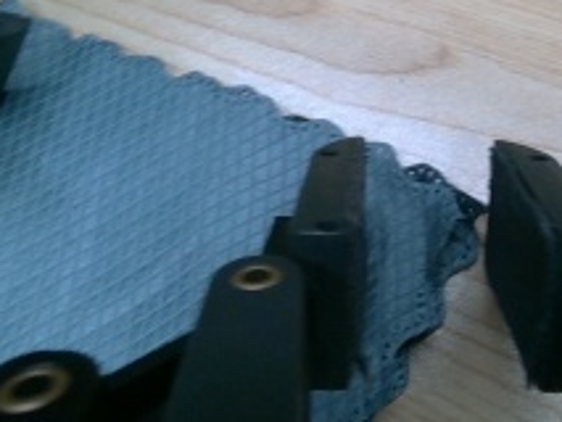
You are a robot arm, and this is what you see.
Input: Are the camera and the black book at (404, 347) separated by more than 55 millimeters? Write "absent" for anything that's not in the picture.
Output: absent
Input: Can you measure pixel (43, 270) to pixel (323, 75), in millimetres?
Output: Approx. 66 millimeters.
Input: Point to the cloth, then give the depth in millimetres. Write "absent" for anything that's not in the picture.
Output: (91, 201), 111 millimeters
Input: I'd like to know how much farther pixel (259, 191) is than pixel (529, 370) from where the camera is. Answer in millimetres.
Output: Approx. 29 millimeters.
